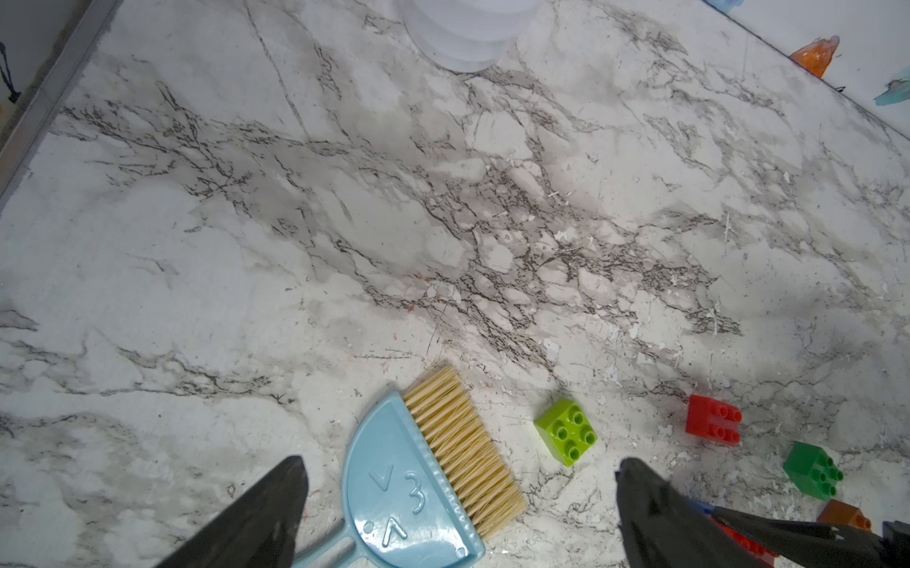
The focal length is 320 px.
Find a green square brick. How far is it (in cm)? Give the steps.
Position in the image: (812, 470)
Endpoints: (803, 494), (823, 448)
Size in the image = √((823 − 803)² + (494 − 448)²) = 50 px
Physical size ≈ 4.4 cm
Distance = focal length × physical size / size in the image = 320 × 4.4 / 50 = 28.2 cm
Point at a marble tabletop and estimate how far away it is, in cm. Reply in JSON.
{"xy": [247, 246], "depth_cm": 21.3}
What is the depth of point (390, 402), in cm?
21.4
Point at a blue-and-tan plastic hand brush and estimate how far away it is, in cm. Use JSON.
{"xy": [394, 486], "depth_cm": 21.2}
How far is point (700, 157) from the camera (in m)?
0.322
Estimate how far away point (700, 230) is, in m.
0.310
